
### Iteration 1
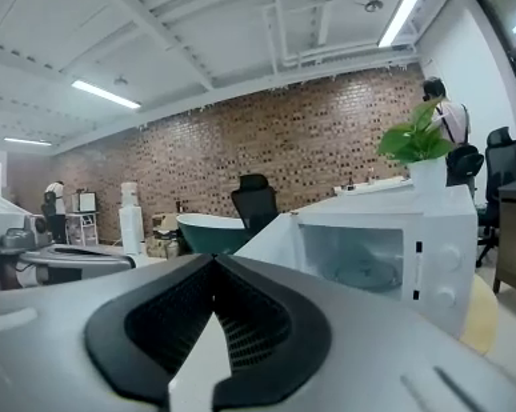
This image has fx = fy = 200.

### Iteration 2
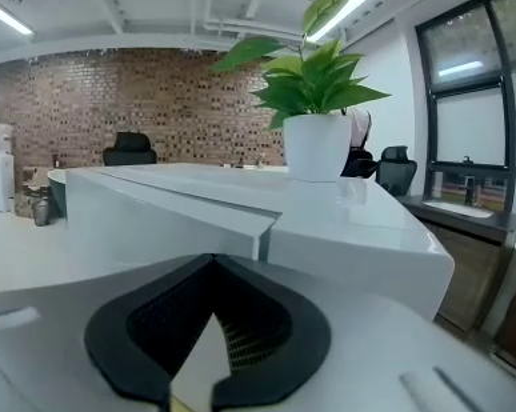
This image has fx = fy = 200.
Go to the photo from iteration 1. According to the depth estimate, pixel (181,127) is three hundred nineteen centimetres from the camera.
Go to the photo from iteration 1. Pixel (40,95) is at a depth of one hundred eighty-three centimetres.
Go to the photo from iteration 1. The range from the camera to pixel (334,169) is two hundred eighty-five centimetres.
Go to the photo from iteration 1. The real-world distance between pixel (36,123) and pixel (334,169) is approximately six hundred eighteen centimetres.
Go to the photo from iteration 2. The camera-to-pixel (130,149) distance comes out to one hundred forty-four centimetres.
